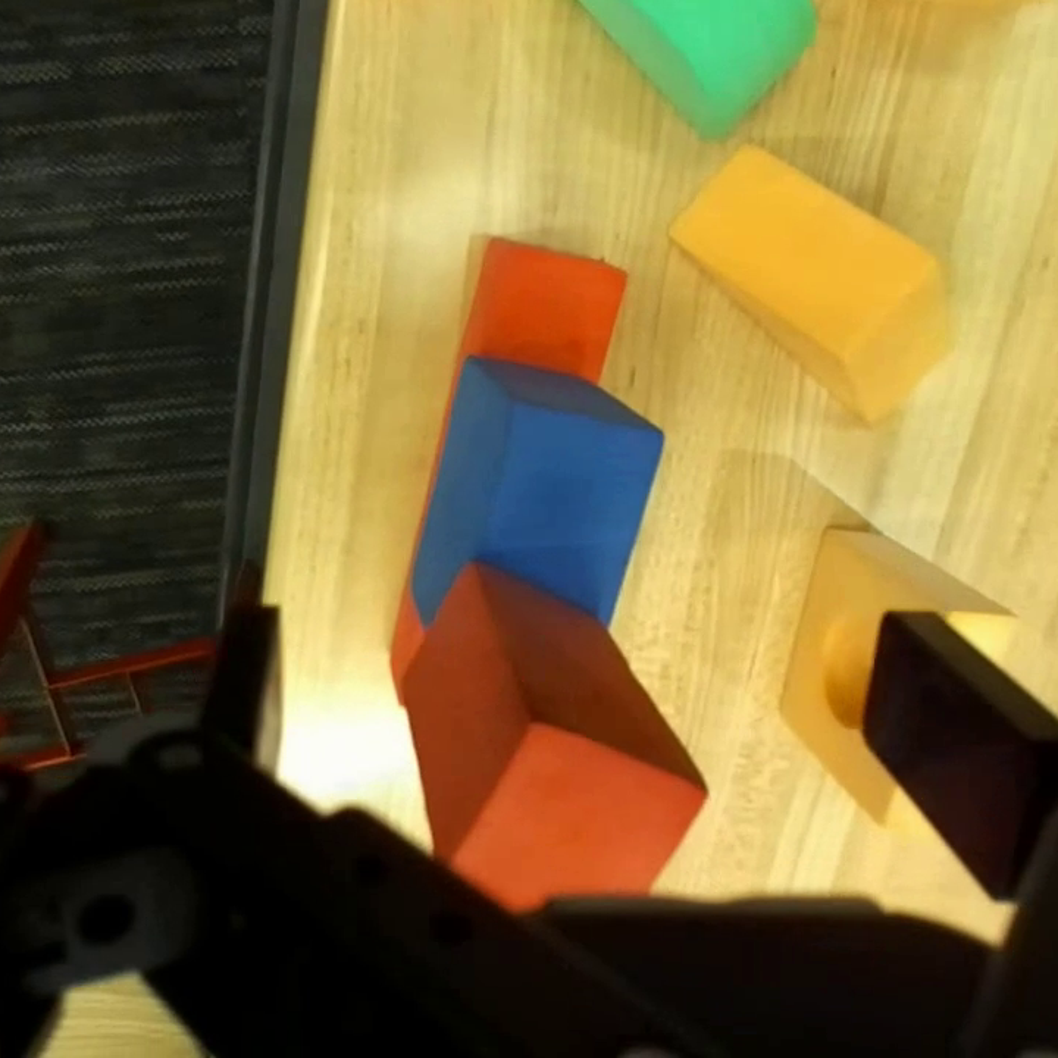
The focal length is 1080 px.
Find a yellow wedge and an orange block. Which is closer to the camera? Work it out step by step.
Yellow wedge: pixel (816, 272), depth ≈ 31.4 cm
Orange block: pixel (579, 807), depth ≈ 18.7 cm
Depths: 18.7 < 31.4
Closer: orange block
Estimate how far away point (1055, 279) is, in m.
0.360
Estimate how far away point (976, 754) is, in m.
0.133
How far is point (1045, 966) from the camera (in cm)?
7.8
